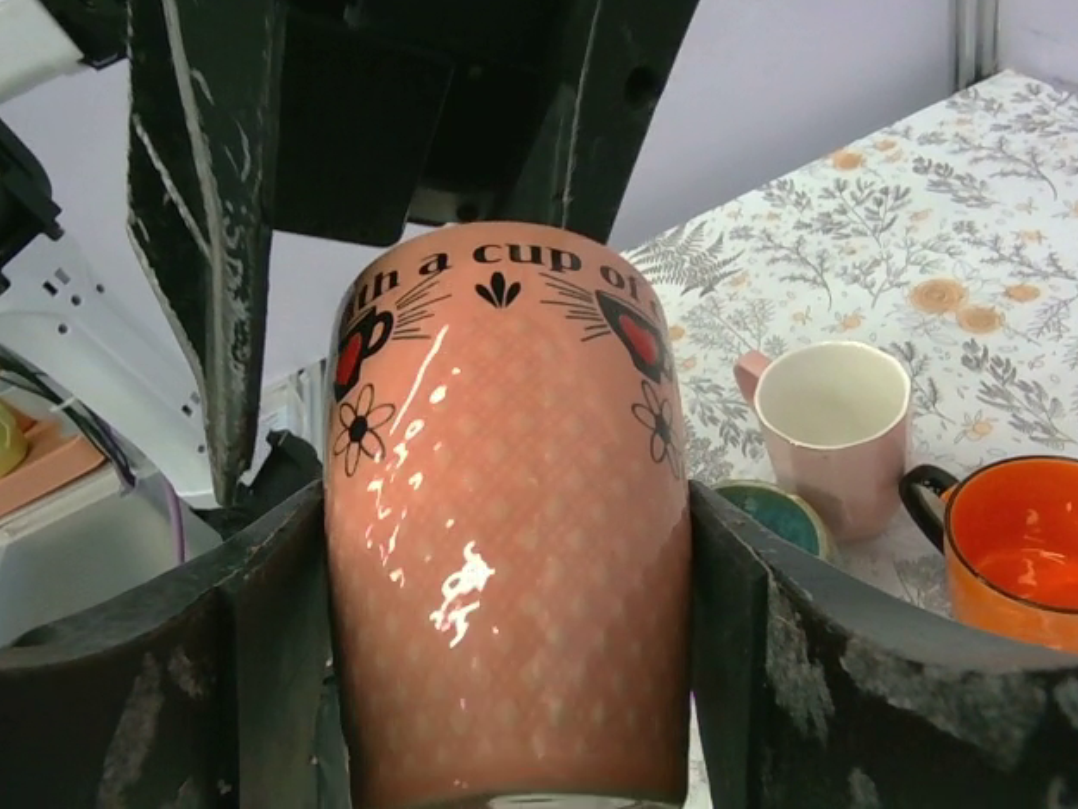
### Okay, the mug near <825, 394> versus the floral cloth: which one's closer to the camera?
mug

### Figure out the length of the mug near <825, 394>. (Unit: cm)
12.2

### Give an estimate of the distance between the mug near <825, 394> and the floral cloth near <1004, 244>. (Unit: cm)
28.0

